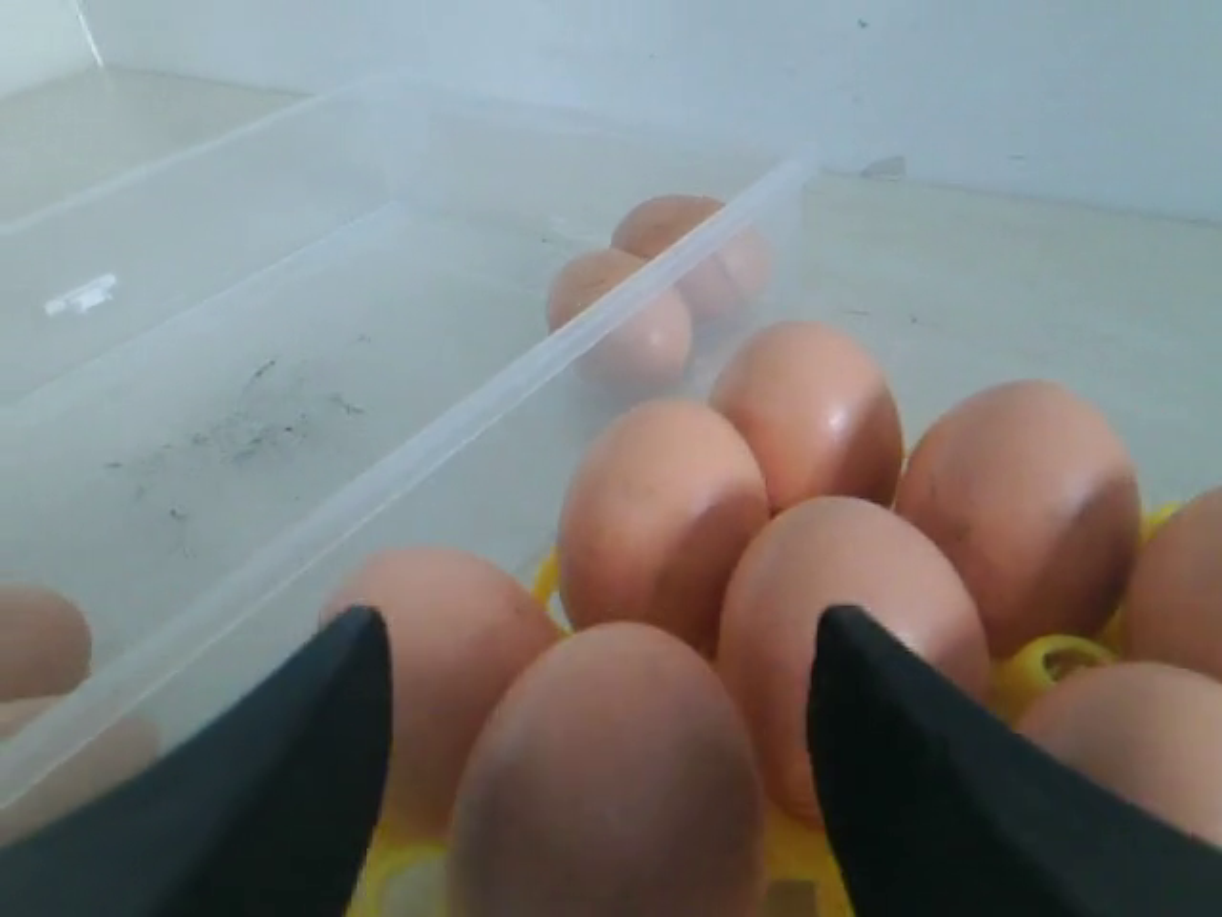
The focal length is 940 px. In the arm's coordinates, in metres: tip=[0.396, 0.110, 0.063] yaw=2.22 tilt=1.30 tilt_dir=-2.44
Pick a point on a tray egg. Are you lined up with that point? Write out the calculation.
Tray egg: at (606, 767)
Going straight down, the gripper lands at: (604, 670)
Gap right in the image ~ 0.000 m
Gap up in the image ~ -0.013 m
Image right, in the arm's axes = (cos(yaw), sin(yaw)) = (cos(2.22), sin(2.22)) = (-0.605, 0.797)
Image up, in the arm's axes = (-sin(yaw), cos(yaw)) = (-0.797, -0.605)
Move = gap right * image right + gap up * image up = 0.000 * (-0.605, 0.797) + (-0.013) * (-0.797, -0.605) = (0.010, 0.008) m
New position = tip + move = (0.396, 0.110) + (0.010, 0.008) = (0.406, 0.118) m
Length of the move = sqrt(0.010**2 + 0.008**2) = 0.013 m
Lined up (within 0.02 m)? 0.013 < 0.02, so yes
